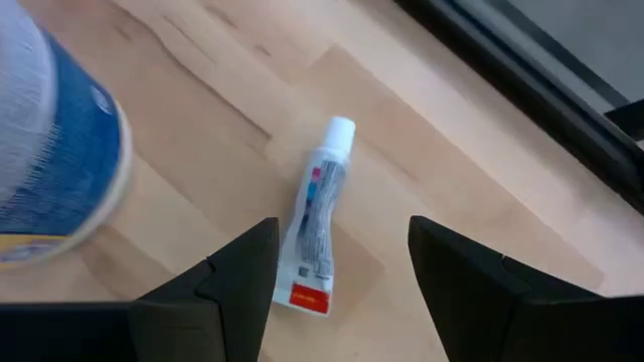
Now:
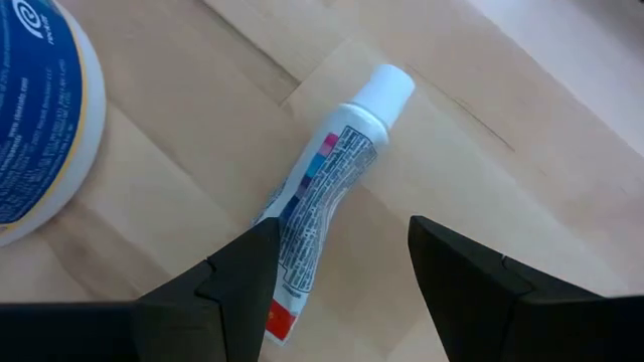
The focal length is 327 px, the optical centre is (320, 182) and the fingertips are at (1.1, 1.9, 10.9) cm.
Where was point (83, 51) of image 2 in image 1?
[121, 120]
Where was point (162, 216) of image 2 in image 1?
[175, 236]
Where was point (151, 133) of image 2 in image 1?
[167, 175]
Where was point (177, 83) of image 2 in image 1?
[186, 140]
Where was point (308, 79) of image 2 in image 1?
[277, 134]
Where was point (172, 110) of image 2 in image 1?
[182, 159]
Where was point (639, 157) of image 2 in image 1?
[502, 187]
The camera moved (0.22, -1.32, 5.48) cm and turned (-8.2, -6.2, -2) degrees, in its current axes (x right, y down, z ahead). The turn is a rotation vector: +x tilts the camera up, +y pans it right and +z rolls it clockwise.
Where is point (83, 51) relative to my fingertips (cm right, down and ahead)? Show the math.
Same point in image 1: (121, 120)
Lens distortion: small
Corrected for the turn = (121, 120) rotated by (8.2, 6.2, 2) degrees = (163, 69)
Disparity in x = 163 − 83 = 80 px
Pixels from centre = 163 − 320 = -157 px
Depth = (focal length × move right − pixels from centre × move ahead) / disparity = (327 × 0.22 − (-157) × 5.48) / 80 = (71.94 − (-860.36)) / 80 = 932.3 / 80 = 11.7 cm
Right of the camera ≈ -8.6 cm
Down from the camera ≈ -4.8 cm
Offset = (right, down, depth) − fingertips = (-8.6, -4.8, 11.7) − (1.1, 1.9, 10.9) = (-9.7, -6.7, 0.8) cm
If I closed now, would that point be between the fingertips? no
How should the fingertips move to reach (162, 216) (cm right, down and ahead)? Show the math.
Same point in image 1: (175, 236)
Lens distortion: small
Corrected for the turn = (175, 236) rotated by (8.2, 6.2, 2) degrees = (216, 183)
Disparity in x = 216 − 162 = 54 px
Pixels from centre = 216 − 320 = -104 px
Depth = (focal length × move right − pixels from centre × move ahead) / disparity = (327 × 0.22 − (-104) × 5.48) / 54 = (71.94 − (-569.92)) / 54 = 641.86 / 54 = 11.9 cm
Right of the camera = (x − centre x) × depth / focal length = (162 − 320) × 11.9 / 327 = -5.7 cm
Down from the camera = (y − centre y) × depth / focal length = (216 − 182) × 11.9 / 327 = 1.2 cm
Offset = (right, down, depth) − fingertips = (-5.7, 1.2, 11.9) − (1.1, 1.9, 10.9) = (-6.8, -0.7, 1.0) cm
If I closed now, would that point be between the fingertips? no
